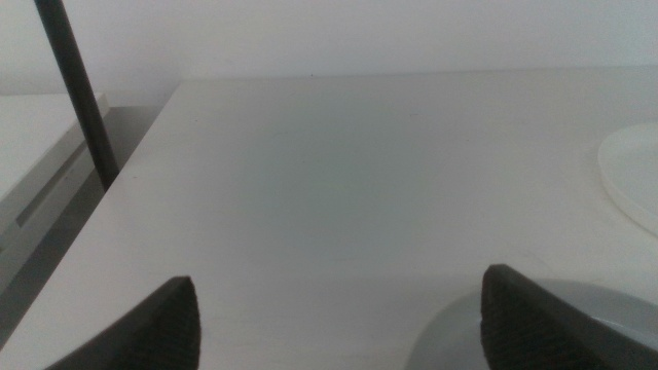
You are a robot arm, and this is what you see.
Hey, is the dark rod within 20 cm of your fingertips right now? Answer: nope
